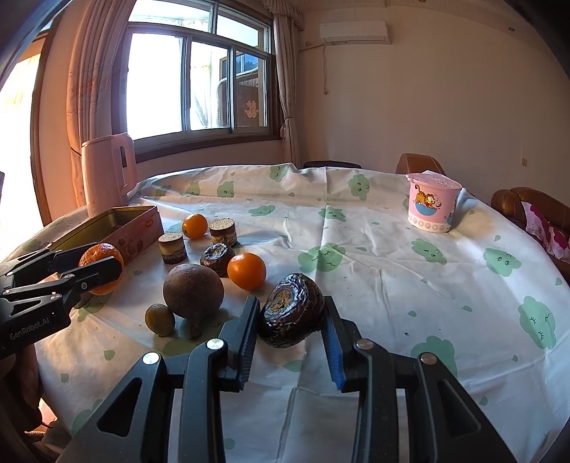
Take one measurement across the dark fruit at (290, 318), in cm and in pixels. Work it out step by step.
Actual span ≈ 3.9 cm
Opposite edges: (275, 347), (312, 279)
Apparent span = sqrt((312 - 275)^2 + (347 - 279)^2) = 77 px
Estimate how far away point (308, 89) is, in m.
2.144
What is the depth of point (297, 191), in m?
0.429
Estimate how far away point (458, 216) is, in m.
0.305
